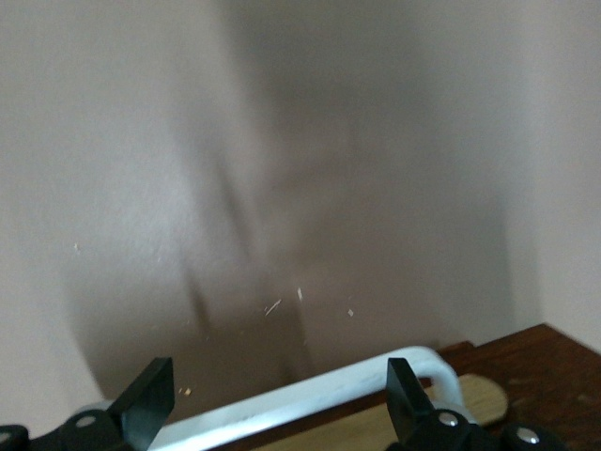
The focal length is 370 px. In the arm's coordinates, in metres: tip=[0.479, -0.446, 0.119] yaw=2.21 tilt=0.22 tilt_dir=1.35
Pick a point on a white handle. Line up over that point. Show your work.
White handle: pixel (310, 399)
Where the gripper would land: (266, 269)
Gap right in the image ≈ 0.012 m
Gap up in the image ≈ -0.011 m
Image right, in the arm's axes = (cos(yaw), sin(yaw)) = (cos(2.21), sin(2.21)) = (-0.597, 0.803)
Image up, in the arm's axes = (-sin(yaw), cos(yaw)) = (-0.803, -0.597)
Move = gap right * image right + gap up * image up = 0.012 * (-0.597, 0.803) + (-0.011) * (-0.803, -0.597) = (0.002, 0.016) m
New position = tip + move = (0.479, -0.446) + (0.002, 0.016) = (0.481, -0.430) m
Length of the move = sqrt(0.002^2 + 0.016^2) = 0.016 m
Already lined up (within 0.02 m)? 0.016 < 0.02, so yes
